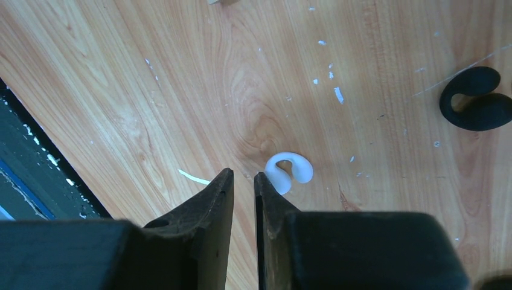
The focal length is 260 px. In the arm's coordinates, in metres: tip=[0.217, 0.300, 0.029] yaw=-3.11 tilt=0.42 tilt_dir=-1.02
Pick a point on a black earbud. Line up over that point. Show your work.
Black earbud: pixel (477, 107)
Going straight down, the gripper lands at: (248, 161)
Gap right in the image ≈ 0.102 m
Gap up in the image ≈ 0.048 m
Image right, in the arm's axes = (cos(yaw), sin(yaw)) = (cos(-3.11), sin(-3.11)) = (-1.000, -0.032)
Image up, in the arm's axes = (-sin(yaw), cos(yaw)) = (0.032, -1.000)
Move = gap right × image right + gap up × image up = 0.102 × (-1.000, -0.032) + 0.048 × (0.032, -1.000) = (-0.100, -0.051) m
New position = tip + move = (0.217, 0.300) + (-0.100, -0.051) = (0.117, 0.249) m
Distance to move = √((-0.100)² + (-0.051)²) = 0.112 m
Already lined up (within 0.02 m)? 0.112 ≥ 0.02, so no
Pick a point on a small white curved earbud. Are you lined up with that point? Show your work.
Small white curved earbud: pixel (303, 171)
Going straight down, the gripper lands at: (248, 161)
Gap right in the image ≈ 0.033 m
Gap up in the image ≈ -0.001 m
Image right, in the arm's axes = (cos(yaw), sin(yaw)) = (cos(-3.11), sin(-3.11)) = (-1.000, -0.032)
Image up, in the arm's axes = (-sin(yaw), cos(yaw)) = (0.032, -1.000)
Move = gap right × image right + gap up × image up = 0.033 × (-1.000, -0.032) + (-0.001) × (0.032, -1.000) = (-0.033, 0.000) m
New position = tip + move = (0.217, 0.300) + (-0.033, 0.000) = (0.184, 0.300) m
Distance to move = √((-0.033)² + 0.000²) = 0.033 m
Lined up (within 0.02 m)? 0.033 ≥ 0.02, so no
